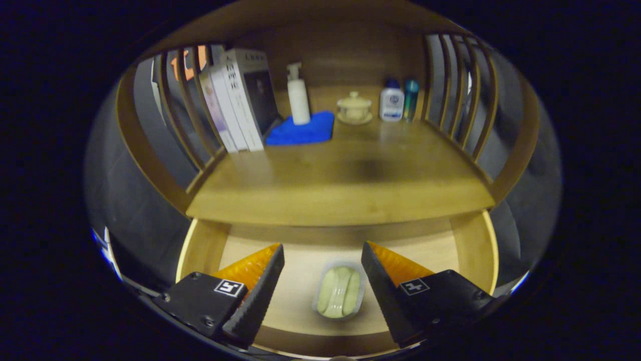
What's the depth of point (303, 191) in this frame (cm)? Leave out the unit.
21.8
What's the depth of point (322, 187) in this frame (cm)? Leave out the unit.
22.0
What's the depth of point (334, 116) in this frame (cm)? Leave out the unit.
40.3
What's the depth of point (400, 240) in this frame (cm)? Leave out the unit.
25.9
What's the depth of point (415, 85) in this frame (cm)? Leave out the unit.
28.5
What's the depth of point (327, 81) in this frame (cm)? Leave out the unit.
32.8
